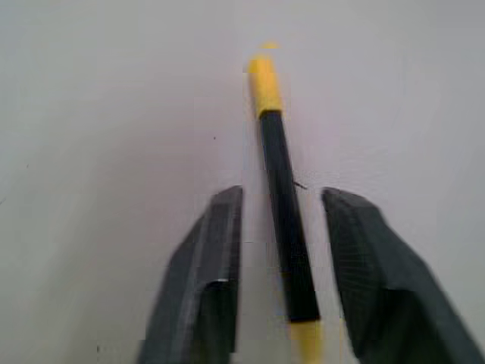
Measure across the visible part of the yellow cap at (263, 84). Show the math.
Physical size ≈ 1.3 cm
Opposite edges: (250, 87), (278, 82)
Apparent size = √((278 − 250)² + (87 − 82)²) = 28 px
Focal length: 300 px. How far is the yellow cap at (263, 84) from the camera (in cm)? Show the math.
Depth = focal length × physical size / apparent size = 300 × 1.3 / 28 = 13.9 cm
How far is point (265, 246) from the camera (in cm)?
11.5
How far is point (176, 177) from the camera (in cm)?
12.3
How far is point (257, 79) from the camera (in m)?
0.140
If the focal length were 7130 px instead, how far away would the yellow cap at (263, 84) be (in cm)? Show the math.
Depth = focal length × physical size / apparent size = 7130 × 1.3 / 28 = 331.0 cm
